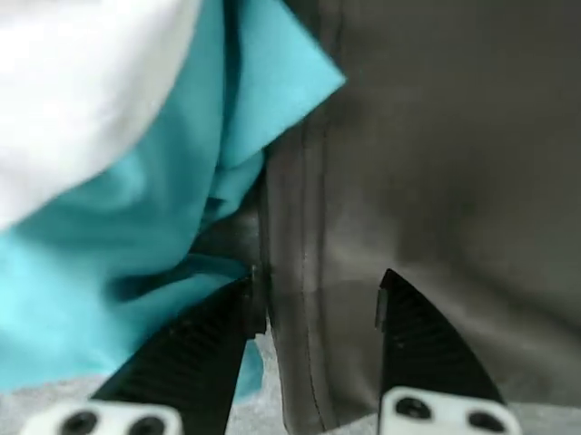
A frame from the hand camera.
Q: How far apart are the teal shirt at [109, 271] and the surface at [328, 109] in real space, point to point? I need it in inches. Tell me briefly.
A: Estimated: 3.1in.
Q: Find the depth of the surface at [477, 80]. I need it in inches. Tell me briefly.
A: 4.9in, roughly.
Q: the depth at the teal shirt at [109, 271]? I need it in inches. Tell me briefly.
A: Estimated at 4.0in.
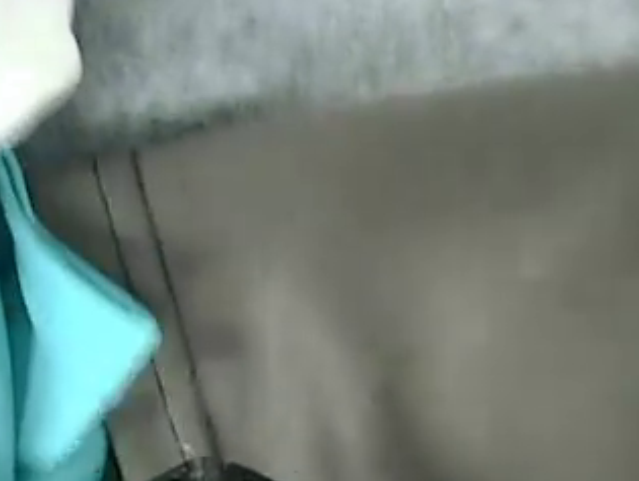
Q: How far apart are the surface at [69, 157] and the surface at [471, 61] in real space, point to point? I need it in inches. Tell me briefly.
A: Estimated: 2.8in.
Q: Find the depth of the surface at [134, 5]. I need it in inches. Tell me briefly.
A: 6.2in, roughly.
Q: the depth at the surface at [453, 86]? I need it in inches. Tell me briefly.
A: Estimated at 6.3in.
